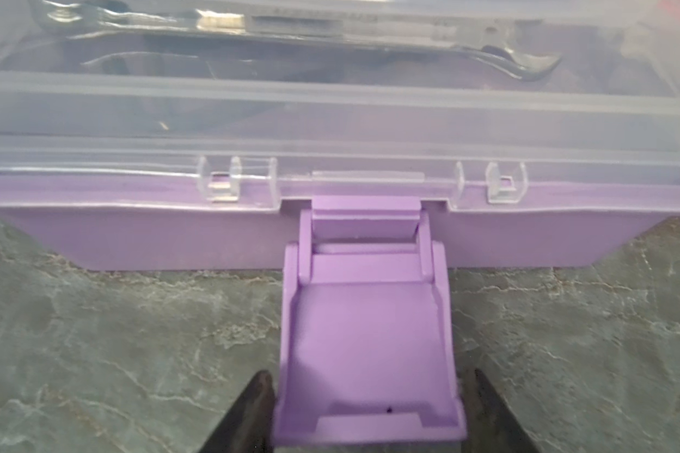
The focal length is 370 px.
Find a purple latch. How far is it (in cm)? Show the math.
Position in the image: (405, 403)
Edges: (281, 321), (449, 317)
Apparent size = √((449 − 281)² + (321 − 317)²) = 168 px
True size ≈ 4.2 cm
Distance = focal length × true size ÷ apparent size = 370 × 4.2 ÷ 168 = 9.2 cm
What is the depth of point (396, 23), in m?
0.096
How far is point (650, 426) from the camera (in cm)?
15.0
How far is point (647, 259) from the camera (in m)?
0.190
